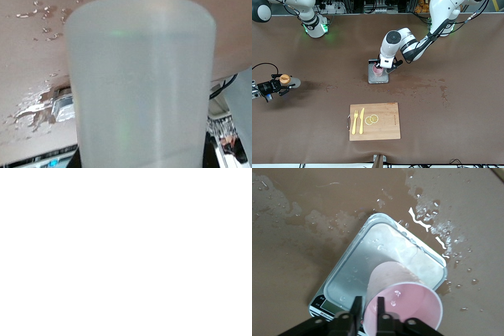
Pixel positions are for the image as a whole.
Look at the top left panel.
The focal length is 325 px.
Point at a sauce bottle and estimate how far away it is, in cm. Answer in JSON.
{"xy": [141, 97], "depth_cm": 12.5}
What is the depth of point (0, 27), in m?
0.34
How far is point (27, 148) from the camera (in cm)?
130.3
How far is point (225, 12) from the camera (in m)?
0.52
